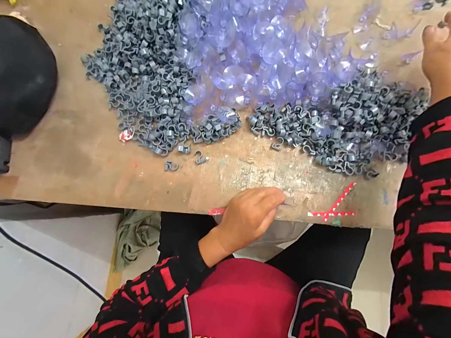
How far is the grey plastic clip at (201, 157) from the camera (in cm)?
38.3
